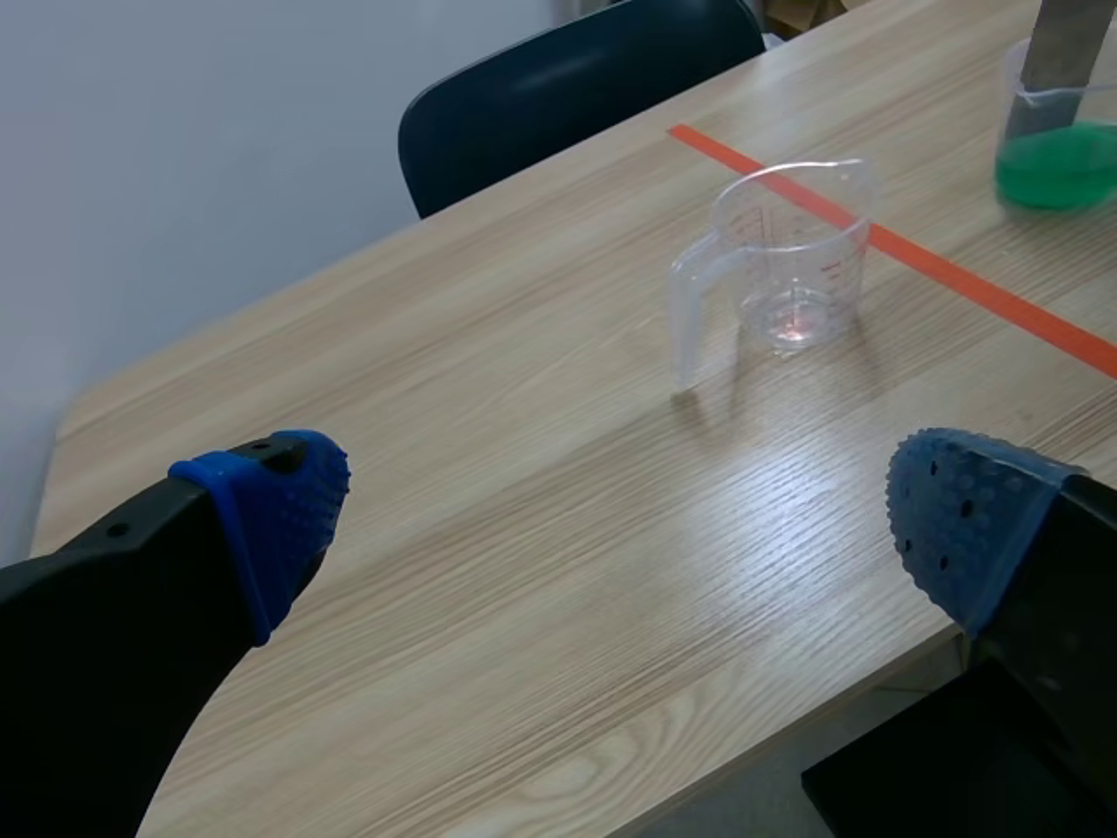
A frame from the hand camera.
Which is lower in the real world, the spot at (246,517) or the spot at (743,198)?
The spot at (743,198)
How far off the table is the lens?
0.304 m
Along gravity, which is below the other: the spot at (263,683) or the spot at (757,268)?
The spot at (263,683)
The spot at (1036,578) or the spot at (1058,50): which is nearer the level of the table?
The spot at (1058,50)
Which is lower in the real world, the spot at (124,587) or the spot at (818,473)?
The spot at (818,473)
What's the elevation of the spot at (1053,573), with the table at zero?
0.222 m
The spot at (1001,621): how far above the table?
0.211 m
